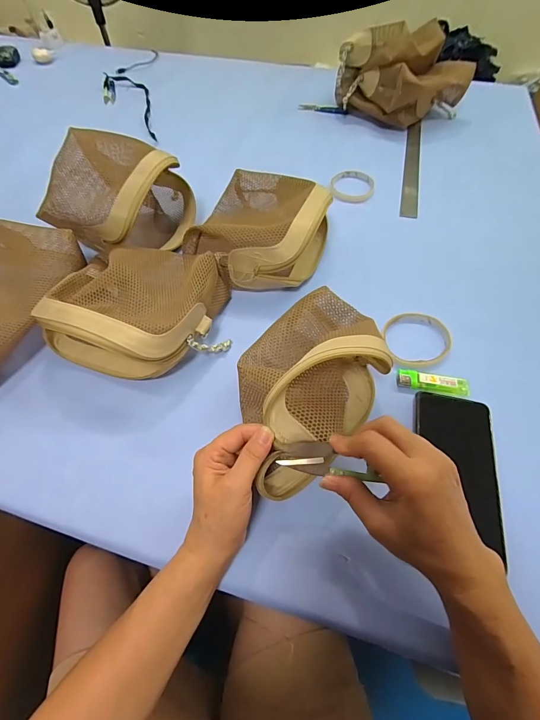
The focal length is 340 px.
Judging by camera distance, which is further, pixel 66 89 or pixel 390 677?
pixel 66 89

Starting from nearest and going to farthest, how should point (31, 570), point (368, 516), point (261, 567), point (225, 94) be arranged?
point (368, 516) → point (261, 567) → point (31, 570) → point (225, 94)

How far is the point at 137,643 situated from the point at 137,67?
1.251 metres

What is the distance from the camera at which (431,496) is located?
0.756ft

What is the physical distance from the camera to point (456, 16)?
4.759ft

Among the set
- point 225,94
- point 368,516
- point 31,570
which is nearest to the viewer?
point 368,516

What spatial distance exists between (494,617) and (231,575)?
0.643ft

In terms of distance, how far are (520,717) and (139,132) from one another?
3.272 feet

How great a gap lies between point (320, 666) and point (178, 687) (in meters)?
0.184

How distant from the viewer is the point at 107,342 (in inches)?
13.58

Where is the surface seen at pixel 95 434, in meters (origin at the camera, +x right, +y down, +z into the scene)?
(-0.189, 0.081, 0.371)

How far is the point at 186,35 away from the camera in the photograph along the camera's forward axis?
1701 mm

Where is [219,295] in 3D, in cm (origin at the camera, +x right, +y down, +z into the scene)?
(-6.5, -8.5, 44.6)

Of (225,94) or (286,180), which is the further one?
(225,94)

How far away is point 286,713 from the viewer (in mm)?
358

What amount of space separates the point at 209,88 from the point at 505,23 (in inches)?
55.93

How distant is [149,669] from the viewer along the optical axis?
24.4cm

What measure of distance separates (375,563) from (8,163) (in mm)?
949

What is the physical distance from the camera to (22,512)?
326mm

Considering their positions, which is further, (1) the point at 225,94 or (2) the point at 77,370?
(1) the point at 225,94

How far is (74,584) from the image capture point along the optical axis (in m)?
0.493

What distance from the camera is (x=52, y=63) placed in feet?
3.111

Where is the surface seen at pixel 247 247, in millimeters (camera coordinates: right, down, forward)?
(-29, -143, 435)
